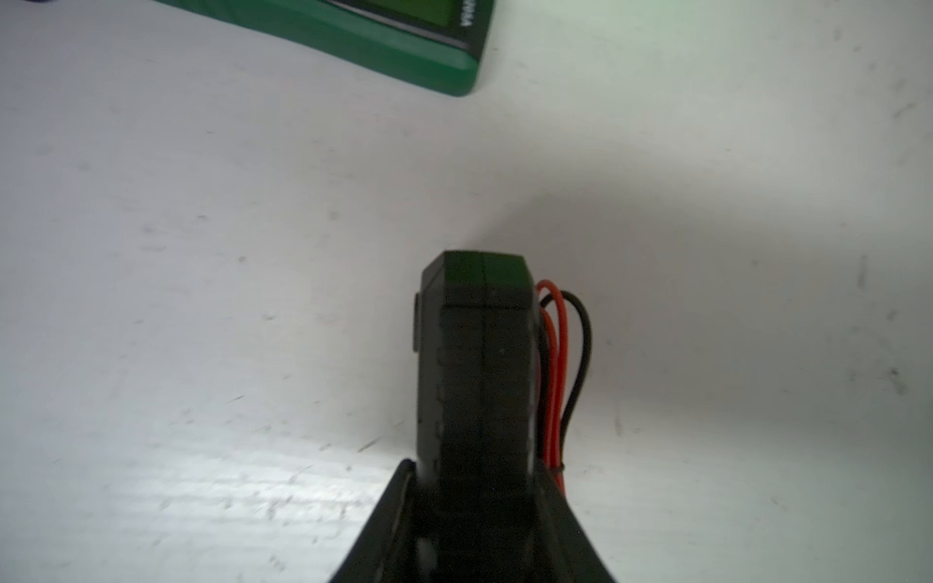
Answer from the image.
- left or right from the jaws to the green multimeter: left
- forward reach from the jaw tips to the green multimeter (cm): 9.7
